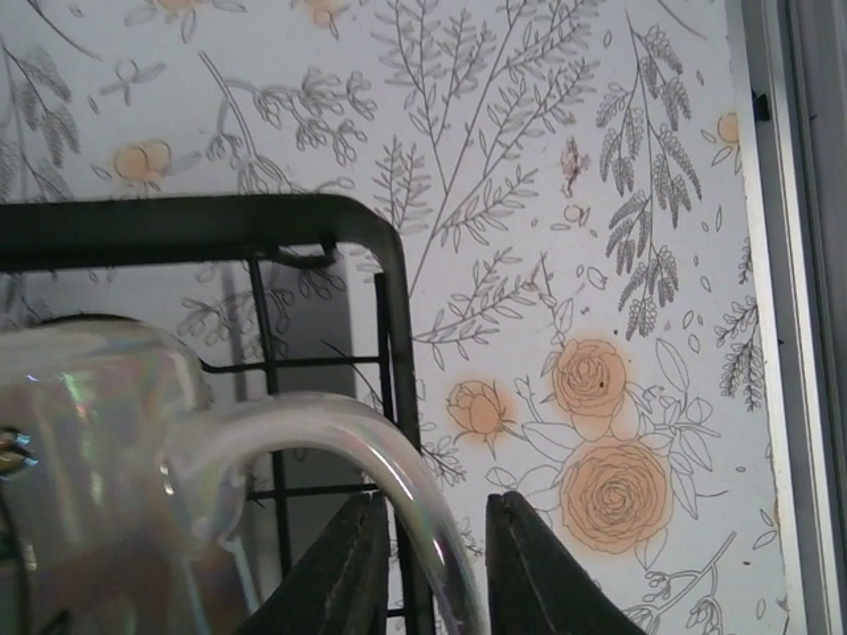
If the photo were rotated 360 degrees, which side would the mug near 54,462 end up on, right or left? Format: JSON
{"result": "left"}
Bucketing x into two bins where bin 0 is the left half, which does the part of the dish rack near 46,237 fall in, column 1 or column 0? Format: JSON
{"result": "column 0"}
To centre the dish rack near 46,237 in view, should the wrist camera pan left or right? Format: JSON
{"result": "left"}
